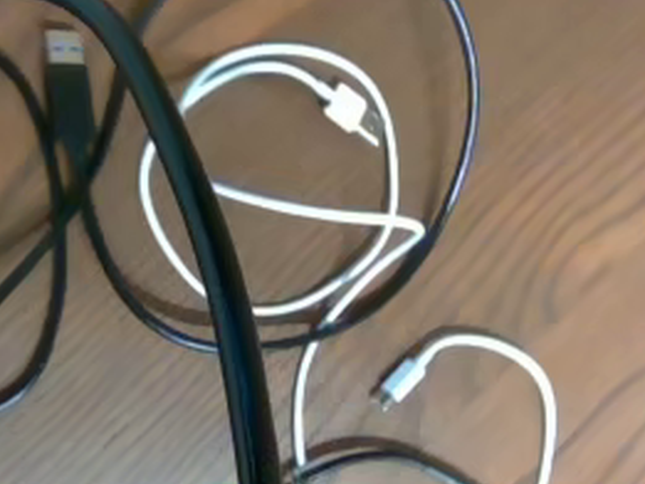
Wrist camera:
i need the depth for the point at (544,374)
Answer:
14.7in
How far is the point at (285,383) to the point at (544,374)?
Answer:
5.0in
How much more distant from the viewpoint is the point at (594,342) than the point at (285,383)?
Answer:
2.6in
